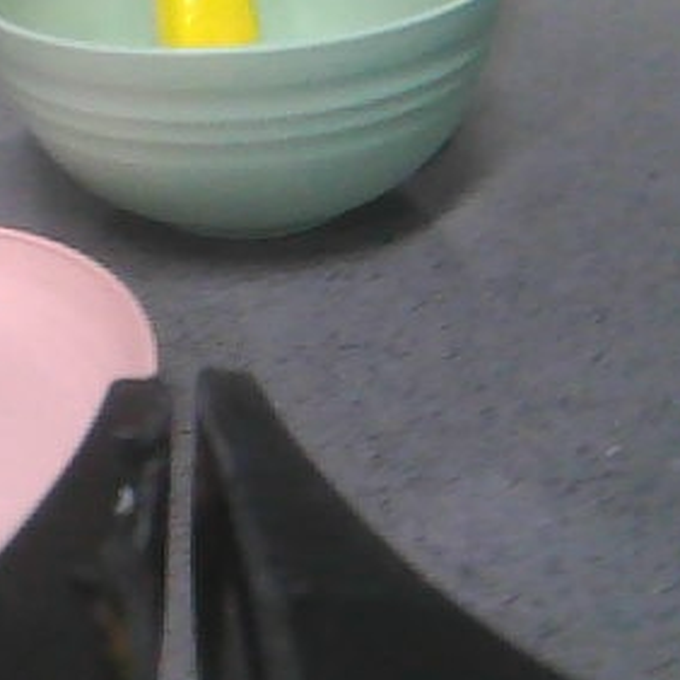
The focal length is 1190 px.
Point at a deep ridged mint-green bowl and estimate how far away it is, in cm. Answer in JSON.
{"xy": [259, 141], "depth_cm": 36.9}
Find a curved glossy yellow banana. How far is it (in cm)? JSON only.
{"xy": [206, 8], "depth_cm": 47.5}
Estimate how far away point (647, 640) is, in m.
0.271
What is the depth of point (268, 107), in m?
0.360
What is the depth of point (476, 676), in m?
0.063
